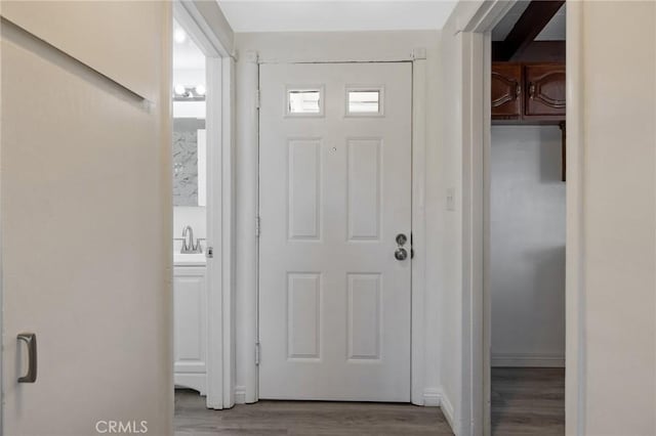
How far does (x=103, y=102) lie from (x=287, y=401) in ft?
6.97

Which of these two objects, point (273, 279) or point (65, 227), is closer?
point (65, 227)

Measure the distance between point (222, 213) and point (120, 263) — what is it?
1.26 m

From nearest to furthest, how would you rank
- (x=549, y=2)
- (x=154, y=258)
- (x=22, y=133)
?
(x=22, y=133) → (x=154, y=258) → (x=549, y=2)

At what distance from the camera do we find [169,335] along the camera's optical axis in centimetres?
158

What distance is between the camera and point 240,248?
2.62 m

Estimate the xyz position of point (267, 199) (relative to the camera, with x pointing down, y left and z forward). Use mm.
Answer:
(-119, 383, 2629)

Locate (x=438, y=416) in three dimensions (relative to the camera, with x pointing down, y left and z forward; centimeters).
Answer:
(116, -64, 245)

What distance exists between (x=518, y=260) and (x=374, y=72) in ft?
5.95

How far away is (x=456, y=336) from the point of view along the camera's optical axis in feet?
7.31

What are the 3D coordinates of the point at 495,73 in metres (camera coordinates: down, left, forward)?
(-0.97, -1.12, 2.79)

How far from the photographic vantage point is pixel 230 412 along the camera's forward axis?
2475mm

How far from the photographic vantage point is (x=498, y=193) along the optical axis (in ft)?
10.5

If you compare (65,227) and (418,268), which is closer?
(65,227)

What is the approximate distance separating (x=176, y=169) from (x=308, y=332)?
1561 mm

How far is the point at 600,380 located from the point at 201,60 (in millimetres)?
2980

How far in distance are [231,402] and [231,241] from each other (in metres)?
0.98

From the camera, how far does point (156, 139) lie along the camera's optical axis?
1.46 metres

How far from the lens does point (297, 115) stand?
2.61 metres

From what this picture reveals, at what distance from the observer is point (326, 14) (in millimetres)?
2453

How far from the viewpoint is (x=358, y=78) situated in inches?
103

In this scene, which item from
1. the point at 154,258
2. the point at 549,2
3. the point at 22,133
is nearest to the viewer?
the point at 22,133
